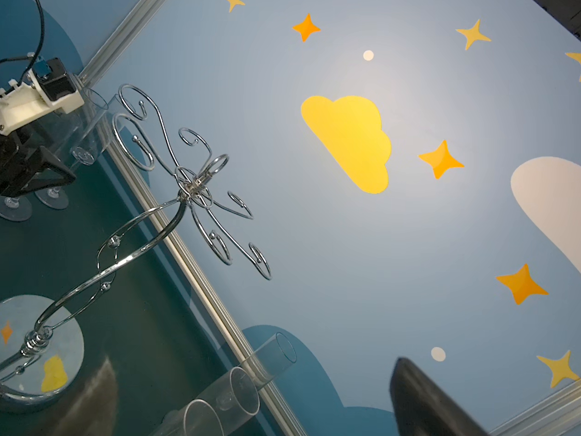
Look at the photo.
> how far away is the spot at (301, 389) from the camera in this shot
72.4 cm.
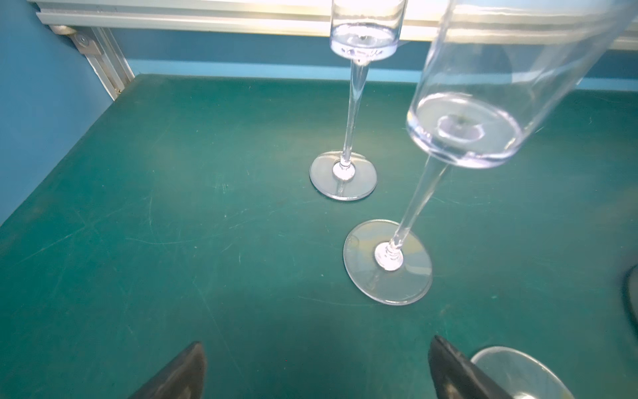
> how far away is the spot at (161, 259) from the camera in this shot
17.4 cm.
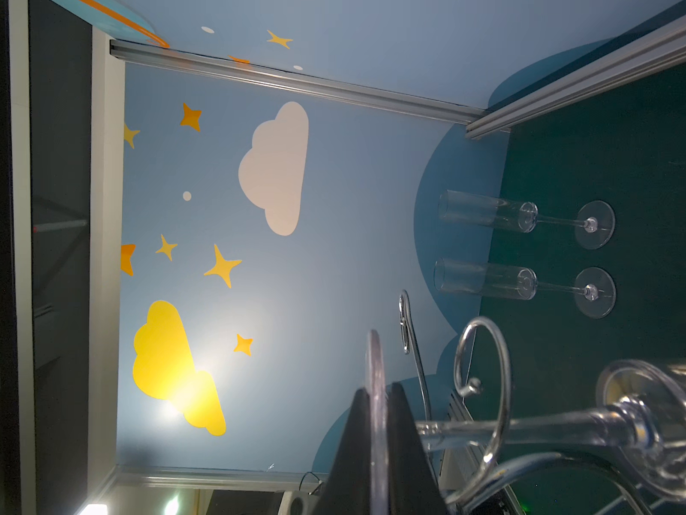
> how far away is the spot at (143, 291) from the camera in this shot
81.2 cm.
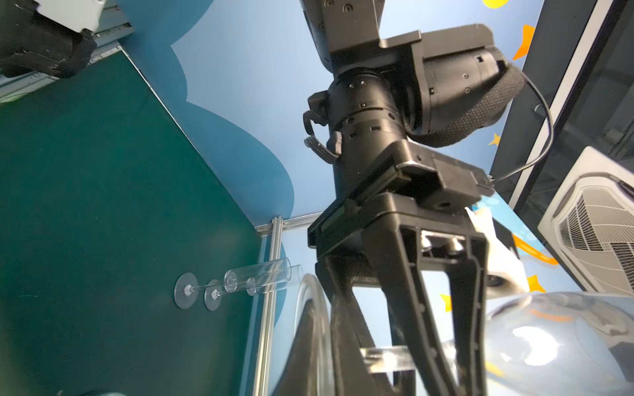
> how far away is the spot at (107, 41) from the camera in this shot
44.4 cm.
